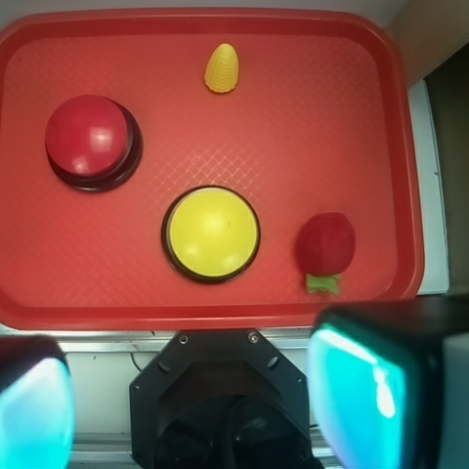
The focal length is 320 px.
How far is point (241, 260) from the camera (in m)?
0.265
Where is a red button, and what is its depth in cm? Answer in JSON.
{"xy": [90, 137], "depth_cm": 25.8}
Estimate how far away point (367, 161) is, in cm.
30.4
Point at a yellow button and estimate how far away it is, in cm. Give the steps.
Location: (212, 233)
Opposite edges: (172, 264), (248, 204)
Span in pixels = √((248 - 172)² + (264 - 204)²) = 97 px
Real span ≈ 8.0 cm
Depth = focal length · real span / span in pixels = 320 · 8.0 / 97 = 26.4 cm
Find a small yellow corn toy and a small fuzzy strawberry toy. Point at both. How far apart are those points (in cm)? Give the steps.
Small yellow corn toy: pixel (222, 67), depth ≈ 27.4 cm
Small fuzzy strawberry toy: pixel (325, 245), depth ≈ 26.3 cm
Offset in the image plane ≈ 17.5 cm
Depth offset = 27.4 - 26.3 = 1.1 cm
Straight-line distance = √(offset in the image plane² + depth offset²) = √(17.5² + 1.1²) = 17.5 cm
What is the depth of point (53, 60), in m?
0.301
